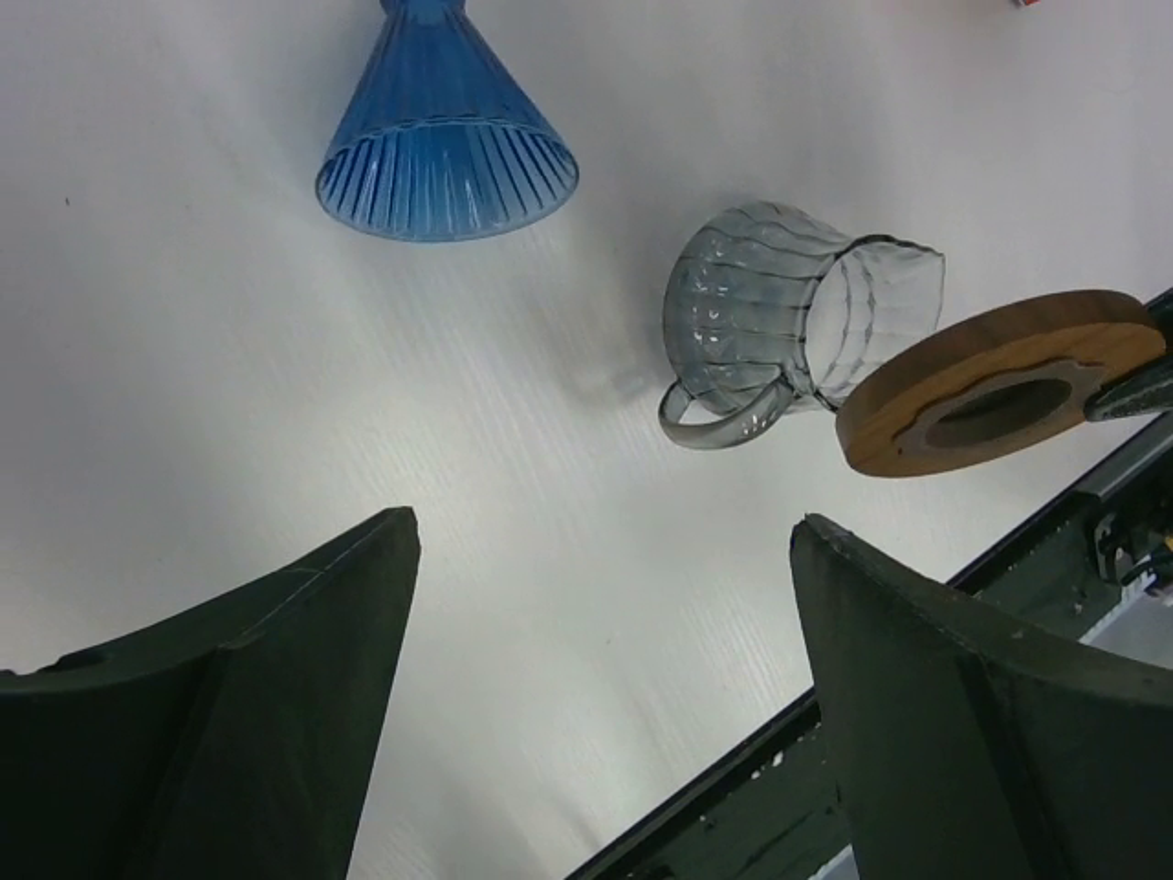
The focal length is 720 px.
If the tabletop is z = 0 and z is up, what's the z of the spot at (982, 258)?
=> Its height is 0.0 inches.
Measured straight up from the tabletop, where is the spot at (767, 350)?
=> It's 2.5 inches up.
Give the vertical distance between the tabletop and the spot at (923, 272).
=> It's 3.3 inches up.
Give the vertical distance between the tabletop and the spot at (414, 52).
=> It's 1.4 inches up.
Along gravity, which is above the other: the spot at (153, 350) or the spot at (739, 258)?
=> The spot at (739, 258) is higher.
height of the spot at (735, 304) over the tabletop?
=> Its height is 1.4 inches.
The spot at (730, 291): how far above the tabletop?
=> It's 1.1 inches up.
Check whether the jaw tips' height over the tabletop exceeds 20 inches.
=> no
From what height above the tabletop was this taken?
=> It's 12.4 inches up.
